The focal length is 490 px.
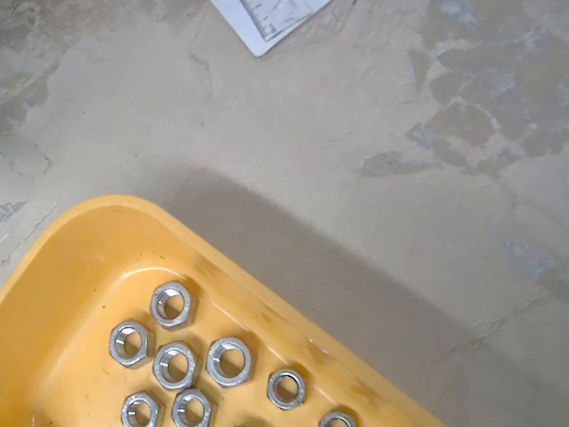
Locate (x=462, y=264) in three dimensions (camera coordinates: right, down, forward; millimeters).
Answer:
(83, 26, 268)

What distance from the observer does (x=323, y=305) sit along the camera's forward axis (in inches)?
10.57

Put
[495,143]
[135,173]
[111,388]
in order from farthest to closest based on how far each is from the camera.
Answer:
[135,173] > [495,143] > [111,388]

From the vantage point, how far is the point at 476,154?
0.939 feet

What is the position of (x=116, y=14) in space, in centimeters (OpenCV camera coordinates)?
(-12.1, -13.1, 35.5)

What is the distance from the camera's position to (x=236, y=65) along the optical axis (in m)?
0.326

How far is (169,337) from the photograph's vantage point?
0.884 ft

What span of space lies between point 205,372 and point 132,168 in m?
0.132

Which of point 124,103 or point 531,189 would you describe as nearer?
point 531,189

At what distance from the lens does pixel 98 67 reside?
342 mm

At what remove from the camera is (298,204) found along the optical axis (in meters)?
0.289

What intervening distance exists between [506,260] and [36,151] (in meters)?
0.290

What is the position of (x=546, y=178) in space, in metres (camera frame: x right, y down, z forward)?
(0.120, -0.012, 0.278)

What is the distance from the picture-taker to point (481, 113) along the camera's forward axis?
293 mm

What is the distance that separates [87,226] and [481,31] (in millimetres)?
229

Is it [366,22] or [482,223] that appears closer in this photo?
[482,223]

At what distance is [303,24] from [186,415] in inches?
8.93

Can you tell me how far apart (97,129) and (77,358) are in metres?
0.146

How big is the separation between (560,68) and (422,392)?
6.50 inches

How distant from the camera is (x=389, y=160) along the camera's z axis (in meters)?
0.291

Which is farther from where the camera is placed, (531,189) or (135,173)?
(135,173)

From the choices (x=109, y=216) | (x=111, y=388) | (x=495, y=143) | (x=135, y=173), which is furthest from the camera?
(x=135, y=173)

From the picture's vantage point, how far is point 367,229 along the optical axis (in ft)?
0.918
